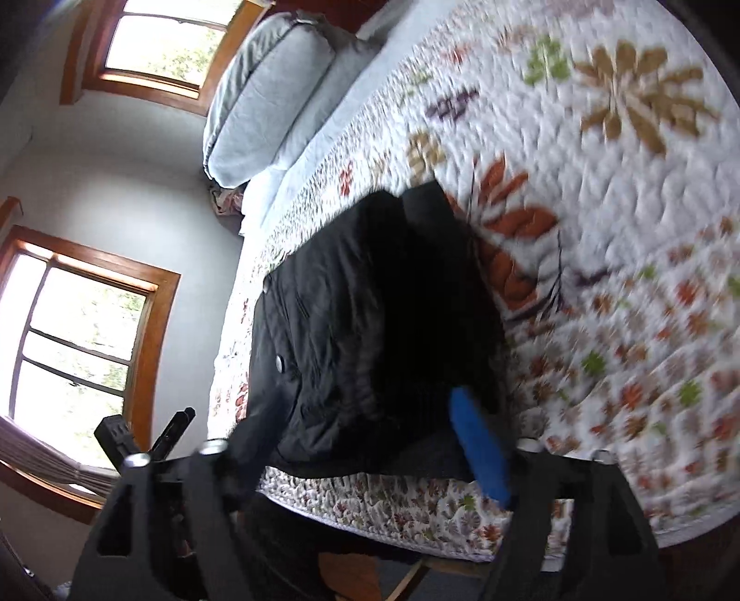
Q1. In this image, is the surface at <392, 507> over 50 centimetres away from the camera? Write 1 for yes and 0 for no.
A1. 0

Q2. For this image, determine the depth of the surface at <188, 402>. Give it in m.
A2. About 1.457 metres.

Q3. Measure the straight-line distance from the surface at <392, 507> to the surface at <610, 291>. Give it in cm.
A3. About 25.0 centimetres.

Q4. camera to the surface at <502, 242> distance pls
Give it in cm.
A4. About 18.7 centimetres.

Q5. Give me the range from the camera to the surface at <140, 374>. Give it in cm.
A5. About 130.1 centimetres.

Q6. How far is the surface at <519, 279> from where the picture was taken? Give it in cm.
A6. About 17.0 centimetres.

